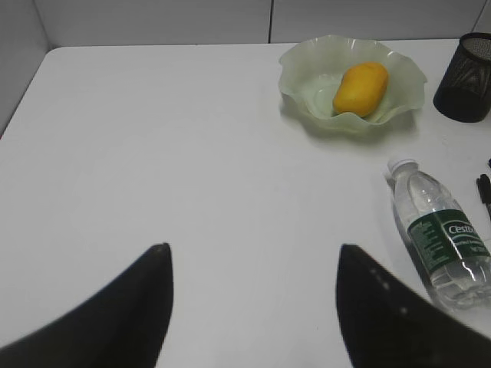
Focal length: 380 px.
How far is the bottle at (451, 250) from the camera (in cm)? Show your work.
Physical size ≈ 16.6 cm
Edge pixels: (406, 159), (478, 304)
Size in the image = √((478 − 406)² + (304 − 159)²) = 162 px
Distance from the camera = focal length × physical size ÷ size in the image = 380 × 16.6 ÷ 162 = 38.9 cm
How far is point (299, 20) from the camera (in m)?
0.683
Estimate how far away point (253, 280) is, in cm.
37.8
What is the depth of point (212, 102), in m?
0.577
